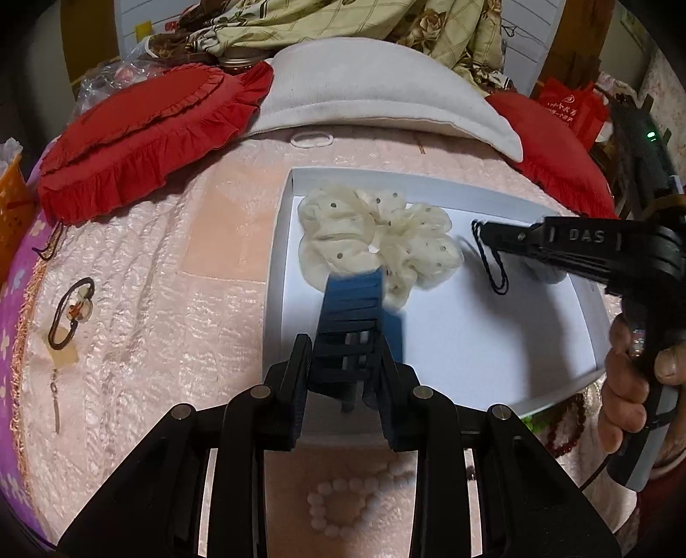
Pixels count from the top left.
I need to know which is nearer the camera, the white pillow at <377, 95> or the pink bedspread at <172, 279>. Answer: the pink bedspread
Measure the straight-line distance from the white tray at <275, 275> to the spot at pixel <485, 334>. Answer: 17 centimeters
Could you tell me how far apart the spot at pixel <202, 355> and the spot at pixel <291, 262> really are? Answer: 10 centimeters
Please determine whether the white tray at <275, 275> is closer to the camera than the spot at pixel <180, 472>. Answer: no
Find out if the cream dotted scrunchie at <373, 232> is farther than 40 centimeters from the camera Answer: no
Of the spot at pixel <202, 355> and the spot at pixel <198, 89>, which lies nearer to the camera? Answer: the spot at pixel <202, 355>
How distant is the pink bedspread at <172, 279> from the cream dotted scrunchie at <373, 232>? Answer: 16 centimeters
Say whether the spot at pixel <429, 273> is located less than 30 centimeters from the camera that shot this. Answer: yes
